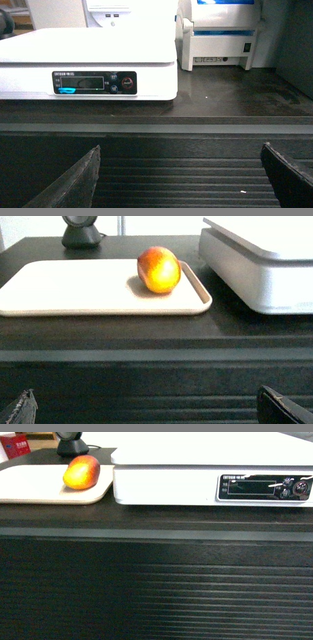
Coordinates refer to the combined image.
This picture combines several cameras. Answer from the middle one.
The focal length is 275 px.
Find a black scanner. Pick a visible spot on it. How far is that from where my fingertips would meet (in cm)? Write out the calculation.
Where the fingertips would meet: at (144, 398), depth ≈ 10.0 cm
Black scanner: at (80, 219), depth ≈ 67.1 cm
Forward = object depth − fingertip depth = 67.1 − 10.0 = 57.1 cm
Right of the fingertips ≈ -10.8 cm
Down from the fingertips ≈ -31.0 cm
Straight-line distance = √(forward² + right² + down²) = √(57.1² + (-10.8)² + (-31.0)²) = 65.9 cm
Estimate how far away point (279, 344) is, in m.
0.31
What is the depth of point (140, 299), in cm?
39.8
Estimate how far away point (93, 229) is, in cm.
70.0
